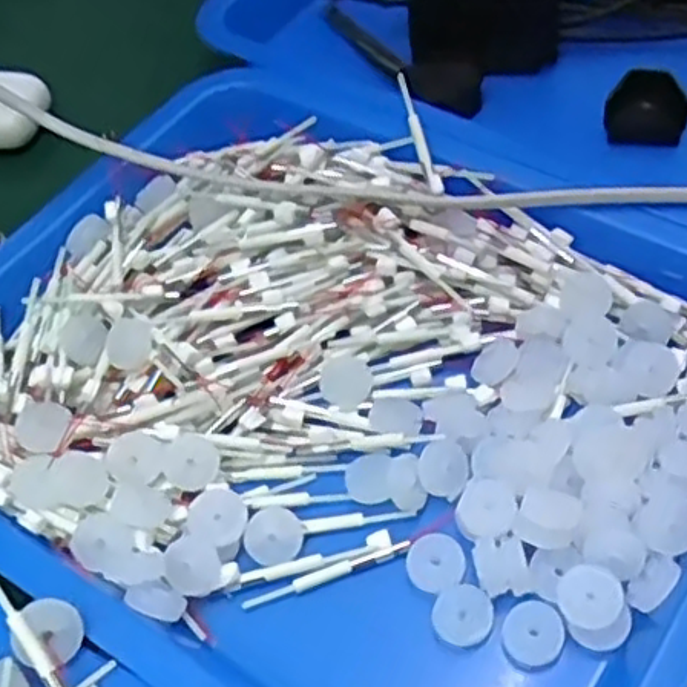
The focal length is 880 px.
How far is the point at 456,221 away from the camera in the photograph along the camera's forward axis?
38.3 centimetres

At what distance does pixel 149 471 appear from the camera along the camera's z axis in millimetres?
338

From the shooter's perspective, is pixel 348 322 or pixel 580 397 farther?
pixel 348 322

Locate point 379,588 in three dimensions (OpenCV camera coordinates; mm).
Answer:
(13, 88, 310)

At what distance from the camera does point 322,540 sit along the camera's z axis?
0.325 metres

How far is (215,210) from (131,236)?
39 millimetres

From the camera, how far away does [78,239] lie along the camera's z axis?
404mm

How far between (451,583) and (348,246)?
153mm

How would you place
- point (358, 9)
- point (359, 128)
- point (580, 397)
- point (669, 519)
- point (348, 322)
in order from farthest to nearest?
point (358, 9) → point (359, 128) → point (348, 322) → point (580, 397) → point (669, 519)

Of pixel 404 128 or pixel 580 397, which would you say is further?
pixel 404 128

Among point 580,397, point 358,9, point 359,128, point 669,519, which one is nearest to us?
point 669,519

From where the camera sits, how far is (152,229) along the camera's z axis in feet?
1.371

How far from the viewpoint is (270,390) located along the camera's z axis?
36.6cm

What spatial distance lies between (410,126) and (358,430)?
0.455 feet

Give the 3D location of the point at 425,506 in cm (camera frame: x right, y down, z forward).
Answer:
(3.1, 6.2, 32.7)

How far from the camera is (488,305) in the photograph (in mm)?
369

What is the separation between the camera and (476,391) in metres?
0.349

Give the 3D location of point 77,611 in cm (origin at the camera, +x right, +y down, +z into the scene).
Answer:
(-8.6, 8.7, 28.7)

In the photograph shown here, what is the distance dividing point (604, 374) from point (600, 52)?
0.219 metres

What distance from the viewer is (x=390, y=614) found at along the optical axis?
30.4 centimetres

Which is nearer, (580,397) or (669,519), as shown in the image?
(669,519)

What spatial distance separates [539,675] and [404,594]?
5.4 cm

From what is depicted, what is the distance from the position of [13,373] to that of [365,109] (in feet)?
0.652
